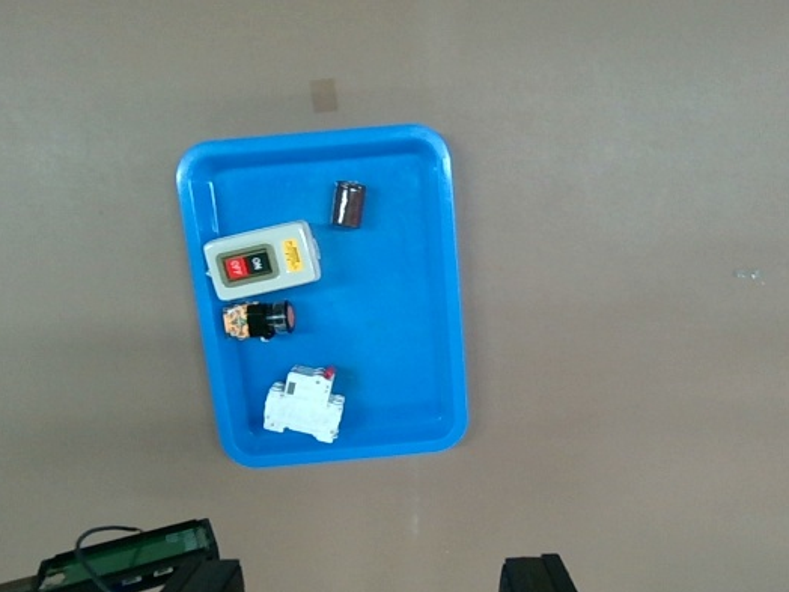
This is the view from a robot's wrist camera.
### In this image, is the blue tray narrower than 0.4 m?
Yes.

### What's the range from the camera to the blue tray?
Approximately 0.619 m.

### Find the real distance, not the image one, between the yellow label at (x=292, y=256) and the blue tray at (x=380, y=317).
Approximately 0.116 m.

